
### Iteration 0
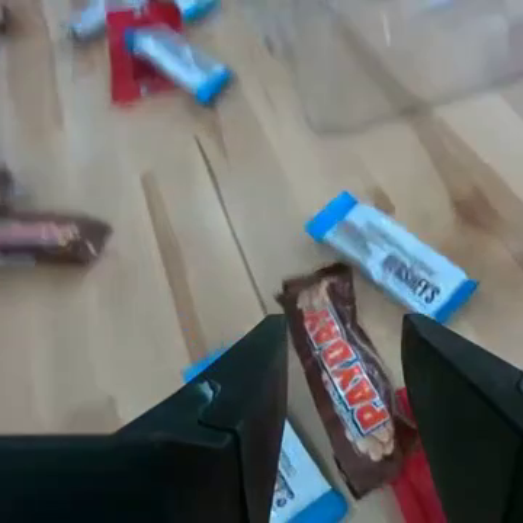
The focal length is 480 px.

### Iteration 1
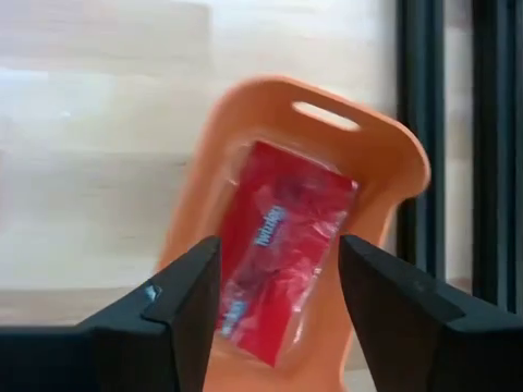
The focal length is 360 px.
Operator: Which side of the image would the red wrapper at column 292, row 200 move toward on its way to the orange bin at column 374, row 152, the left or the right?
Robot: Right.
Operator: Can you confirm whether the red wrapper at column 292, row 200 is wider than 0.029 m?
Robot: Yes.
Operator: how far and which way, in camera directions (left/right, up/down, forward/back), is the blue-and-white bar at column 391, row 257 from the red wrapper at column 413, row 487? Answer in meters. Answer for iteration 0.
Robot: Left by 0.003 m; up by 0.093 m; forward by 0.039 m.
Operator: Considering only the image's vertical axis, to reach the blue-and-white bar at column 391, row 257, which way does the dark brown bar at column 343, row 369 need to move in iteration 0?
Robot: Up.
